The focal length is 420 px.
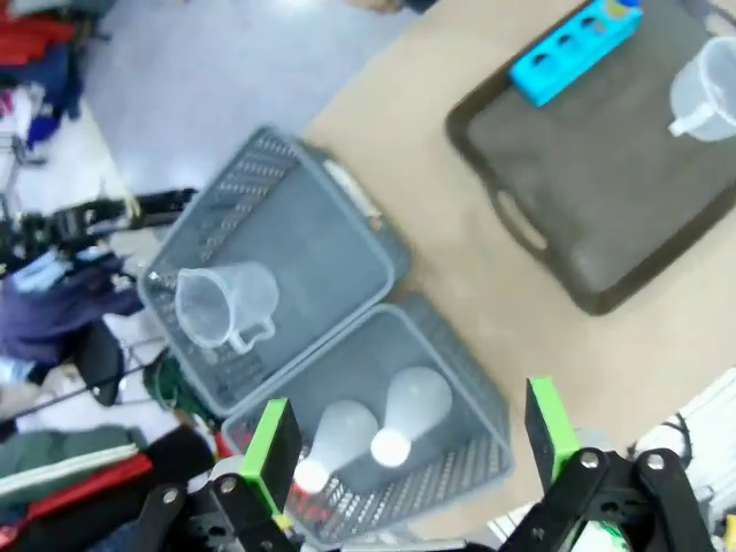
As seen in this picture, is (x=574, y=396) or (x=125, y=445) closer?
(x=574, y=396)

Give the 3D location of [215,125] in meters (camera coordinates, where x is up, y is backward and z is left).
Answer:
(0.682, -1.648, 0.673)

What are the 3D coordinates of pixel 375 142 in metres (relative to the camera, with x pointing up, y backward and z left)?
(0.175, -0.500, -0.006)

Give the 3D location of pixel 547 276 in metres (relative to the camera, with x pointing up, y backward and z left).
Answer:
(0.007, -0.458, -0.207)

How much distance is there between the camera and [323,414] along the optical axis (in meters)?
0.558

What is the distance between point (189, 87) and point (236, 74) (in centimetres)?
28.6

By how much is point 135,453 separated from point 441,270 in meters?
1.200

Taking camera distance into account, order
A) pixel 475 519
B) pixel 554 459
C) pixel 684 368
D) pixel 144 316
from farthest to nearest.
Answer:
pixel 144 316, pixel 475 519, pixel 684 368, pixel 554 459

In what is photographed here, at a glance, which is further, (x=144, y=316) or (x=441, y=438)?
(x=144, y=316)

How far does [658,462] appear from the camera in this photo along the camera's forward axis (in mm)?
79

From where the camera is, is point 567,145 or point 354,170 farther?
point 354,170

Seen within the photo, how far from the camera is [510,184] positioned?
45.0cm

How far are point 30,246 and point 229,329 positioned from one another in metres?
0.768

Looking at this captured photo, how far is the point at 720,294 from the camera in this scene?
38.1 cm

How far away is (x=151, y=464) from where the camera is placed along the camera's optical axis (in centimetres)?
118.8

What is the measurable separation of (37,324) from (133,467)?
806 mm

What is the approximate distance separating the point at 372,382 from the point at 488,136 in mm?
346

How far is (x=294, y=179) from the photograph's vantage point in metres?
0.538

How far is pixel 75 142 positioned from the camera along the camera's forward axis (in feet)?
6.624

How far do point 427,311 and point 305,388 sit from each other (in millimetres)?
227

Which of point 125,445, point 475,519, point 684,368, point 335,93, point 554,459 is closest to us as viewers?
point 554,459

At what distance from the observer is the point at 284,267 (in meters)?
0.565

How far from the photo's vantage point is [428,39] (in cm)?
45.2
